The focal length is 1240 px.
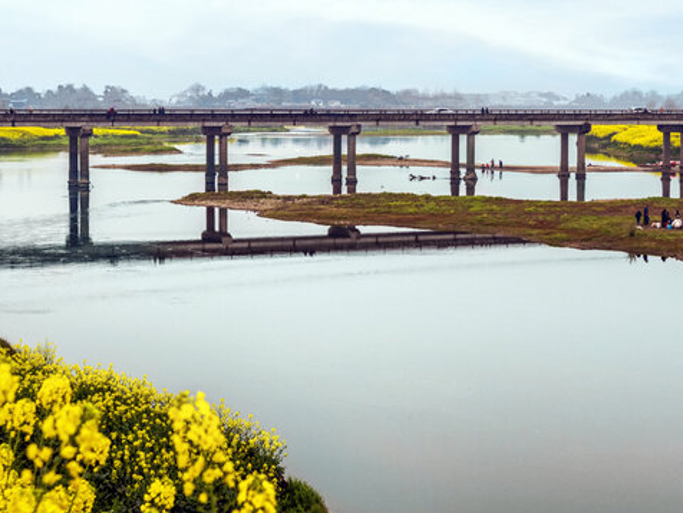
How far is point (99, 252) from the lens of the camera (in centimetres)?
7035

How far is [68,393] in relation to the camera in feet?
49.7

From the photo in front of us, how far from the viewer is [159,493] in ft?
47.4

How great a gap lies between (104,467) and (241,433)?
4.02 metres

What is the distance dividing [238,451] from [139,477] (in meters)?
4.62

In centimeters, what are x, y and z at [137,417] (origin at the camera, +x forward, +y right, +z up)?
(3023, -500, -393)

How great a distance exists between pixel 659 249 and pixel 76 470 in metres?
62.3

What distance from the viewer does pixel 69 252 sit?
70.6 metres

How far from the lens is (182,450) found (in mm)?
11795

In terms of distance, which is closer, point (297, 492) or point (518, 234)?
point (297, 492)

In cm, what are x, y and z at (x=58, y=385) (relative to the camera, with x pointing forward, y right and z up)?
(1460, -335, -153)

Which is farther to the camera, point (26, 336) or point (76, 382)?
point (26, 336)

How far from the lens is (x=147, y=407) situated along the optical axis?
3071 centimetres

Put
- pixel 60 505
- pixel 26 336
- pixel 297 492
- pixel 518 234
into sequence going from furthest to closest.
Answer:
1. pixel 518 234
2. pixel 26 336
3. pixel 297 492
4. pixel 60 505

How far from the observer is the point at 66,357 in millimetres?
42923

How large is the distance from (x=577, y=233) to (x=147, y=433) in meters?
54.0

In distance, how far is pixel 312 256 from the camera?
69.2m

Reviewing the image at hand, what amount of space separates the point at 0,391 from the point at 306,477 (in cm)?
1970

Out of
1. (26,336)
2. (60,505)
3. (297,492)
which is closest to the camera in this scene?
(60,505)

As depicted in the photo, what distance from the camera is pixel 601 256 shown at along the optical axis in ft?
227

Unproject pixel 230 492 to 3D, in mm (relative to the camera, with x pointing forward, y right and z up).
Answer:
(25905, -2332, -4933)

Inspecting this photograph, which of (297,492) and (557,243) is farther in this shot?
(557,243)

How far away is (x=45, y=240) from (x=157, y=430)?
48.9 meters
